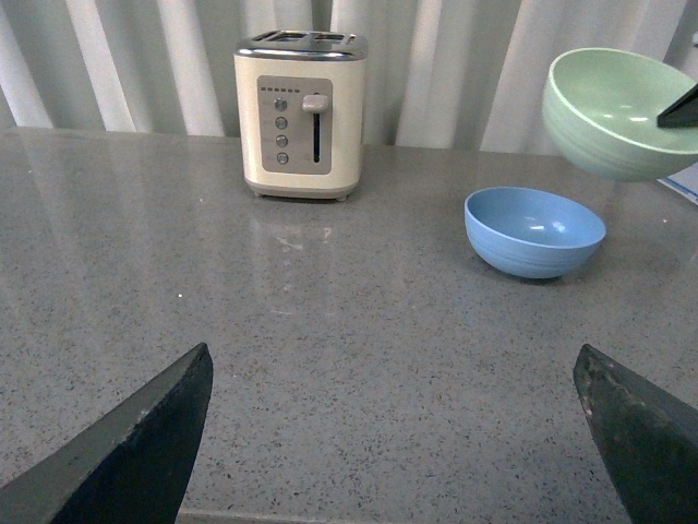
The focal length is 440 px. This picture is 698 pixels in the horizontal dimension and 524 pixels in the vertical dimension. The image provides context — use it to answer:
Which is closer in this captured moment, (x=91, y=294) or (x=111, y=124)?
(x=91, y=294)

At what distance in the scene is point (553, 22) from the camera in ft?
2.215

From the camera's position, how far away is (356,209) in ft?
1.818

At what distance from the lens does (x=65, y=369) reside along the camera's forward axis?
30.5 centimetres

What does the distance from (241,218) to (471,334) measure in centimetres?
30.3

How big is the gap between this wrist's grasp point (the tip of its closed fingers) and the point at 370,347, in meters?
0.239

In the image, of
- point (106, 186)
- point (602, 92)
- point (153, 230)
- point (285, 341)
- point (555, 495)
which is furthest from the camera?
point (106, 186)

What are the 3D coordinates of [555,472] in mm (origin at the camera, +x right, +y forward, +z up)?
(121, 253, -119)

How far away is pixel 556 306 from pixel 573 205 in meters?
0.123

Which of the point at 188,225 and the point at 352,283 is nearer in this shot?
the point at 352,283

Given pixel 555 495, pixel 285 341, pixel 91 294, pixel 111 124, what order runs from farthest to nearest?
pixel 111 124 > pixel 91 294 > pixel 285 341 > pixel 555 495

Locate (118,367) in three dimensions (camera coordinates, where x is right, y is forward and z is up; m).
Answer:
(-0.164, 0.309, -0.071)

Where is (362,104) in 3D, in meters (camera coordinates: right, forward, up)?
(0.016, 0.511, 0.193)

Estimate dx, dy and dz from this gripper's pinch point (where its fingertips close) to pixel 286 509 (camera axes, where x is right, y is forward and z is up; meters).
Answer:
(-0.042, 0.128, -0.106)

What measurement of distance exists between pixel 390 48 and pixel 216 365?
0.623 metres

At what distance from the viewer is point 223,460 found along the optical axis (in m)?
0.252

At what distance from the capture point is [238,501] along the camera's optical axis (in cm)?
23.2

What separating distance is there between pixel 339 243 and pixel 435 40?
422 mm

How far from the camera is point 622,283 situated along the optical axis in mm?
429

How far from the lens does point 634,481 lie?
0.082m

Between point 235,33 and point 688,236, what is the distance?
721mm

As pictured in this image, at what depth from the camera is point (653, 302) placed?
1.320ft

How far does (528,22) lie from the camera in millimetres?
672

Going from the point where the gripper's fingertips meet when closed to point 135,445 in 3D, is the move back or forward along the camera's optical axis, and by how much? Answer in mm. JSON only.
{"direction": "back", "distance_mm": 32}

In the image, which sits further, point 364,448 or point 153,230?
point 153,230

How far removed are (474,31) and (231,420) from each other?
2.266 feet

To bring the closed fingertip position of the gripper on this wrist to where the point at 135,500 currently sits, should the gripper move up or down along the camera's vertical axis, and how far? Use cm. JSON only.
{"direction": "down", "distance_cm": 1.7}
